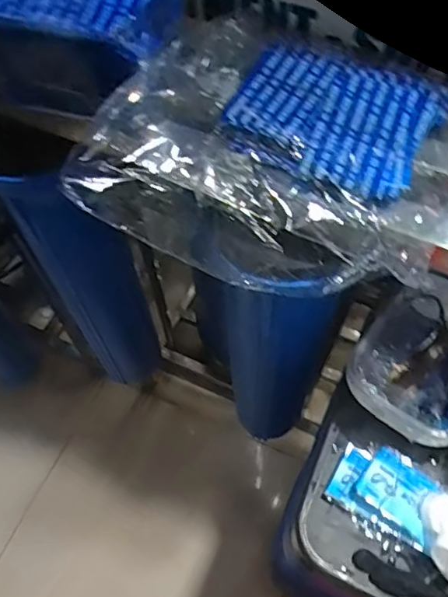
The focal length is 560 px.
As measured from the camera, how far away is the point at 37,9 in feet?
1.096

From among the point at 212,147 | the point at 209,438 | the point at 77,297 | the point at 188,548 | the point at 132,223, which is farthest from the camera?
the point at 209,438

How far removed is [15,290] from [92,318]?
2.374 feet

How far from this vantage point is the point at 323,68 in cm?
37.4

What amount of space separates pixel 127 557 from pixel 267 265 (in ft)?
3.543

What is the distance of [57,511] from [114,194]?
112.8 cm

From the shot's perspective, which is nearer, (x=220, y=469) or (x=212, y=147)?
(x=212, y=147)

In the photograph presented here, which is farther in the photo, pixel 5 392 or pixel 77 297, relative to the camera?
pixel 5 392

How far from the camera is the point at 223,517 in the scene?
1234 mm

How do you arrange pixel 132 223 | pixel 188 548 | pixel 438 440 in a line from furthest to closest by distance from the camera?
pixel 188 548 → pixel 438 440 → pixel 132 223

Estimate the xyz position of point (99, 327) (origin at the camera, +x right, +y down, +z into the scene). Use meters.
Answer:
(-0.176, 0.042, 0.794)

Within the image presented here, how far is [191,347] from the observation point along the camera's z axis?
1409mm

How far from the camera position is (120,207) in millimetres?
321

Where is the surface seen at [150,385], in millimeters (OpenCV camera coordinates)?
(-185, 220, 1398)

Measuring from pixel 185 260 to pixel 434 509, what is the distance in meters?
0.293

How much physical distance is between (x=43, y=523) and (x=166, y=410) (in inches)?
14.87

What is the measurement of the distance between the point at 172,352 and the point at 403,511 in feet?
3.141

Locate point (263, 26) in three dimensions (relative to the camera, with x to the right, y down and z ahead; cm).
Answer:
(2.7, -18.9, 40.3)

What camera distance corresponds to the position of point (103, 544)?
123.4cm

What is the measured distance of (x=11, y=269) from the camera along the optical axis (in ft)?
4.371

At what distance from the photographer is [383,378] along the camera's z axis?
492 mm

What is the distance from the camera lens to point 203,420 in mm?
1361

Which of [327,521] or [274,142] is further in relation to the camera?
[327,521]
